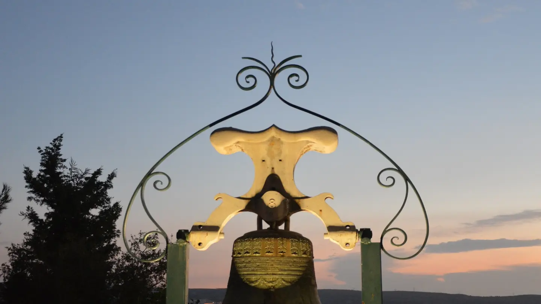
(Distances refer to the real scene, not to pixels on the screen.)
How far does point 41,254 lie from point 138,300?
9.32ft

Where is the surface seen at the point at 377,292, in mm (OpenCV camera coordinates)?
(927, 1221, 6234)

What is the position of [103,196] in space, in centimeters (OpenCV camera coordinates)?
(-507, 136, 2175)

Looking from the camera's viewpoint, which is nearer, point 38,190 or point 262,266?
point 262,266

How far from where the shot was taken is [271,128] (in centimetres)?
658

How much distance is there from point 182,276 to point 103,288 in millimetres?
12080

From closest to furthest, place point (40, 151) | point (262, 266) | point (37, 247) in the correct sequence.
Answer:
point (262, 266) < point (37, 247) < point (40, 151)

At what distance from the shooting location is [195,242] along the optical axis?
6.41m

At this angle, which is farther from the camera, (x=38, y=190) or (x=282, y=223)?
(x=38, y=190)

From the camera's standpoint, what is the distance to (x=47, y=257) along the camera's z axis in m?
18.2

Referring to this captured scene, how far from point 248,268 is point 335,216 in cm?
90

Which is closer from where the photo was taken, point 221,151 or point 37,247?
point 221,151

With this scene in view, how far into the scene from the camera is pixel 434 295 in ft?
88.8

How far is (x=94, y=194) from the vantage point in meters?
21.5

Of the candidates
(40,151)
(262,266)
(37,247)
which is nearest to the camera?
(262,266)

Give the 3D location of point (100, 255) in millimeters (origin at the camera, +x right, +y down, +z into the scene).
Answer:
(-4414, 2682, 18562)

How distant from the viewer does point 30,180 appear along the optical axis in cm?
2114

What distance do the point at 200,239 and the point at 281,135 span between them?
1192 mm

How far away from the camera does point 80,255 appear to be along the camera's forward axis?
1788 cm

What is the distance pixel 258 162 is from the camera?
6.57 metres

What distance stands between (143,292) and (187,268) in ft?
38.9

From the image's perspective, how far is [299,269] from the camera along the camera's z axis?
622cm

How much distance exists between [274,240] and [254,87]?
145 cm
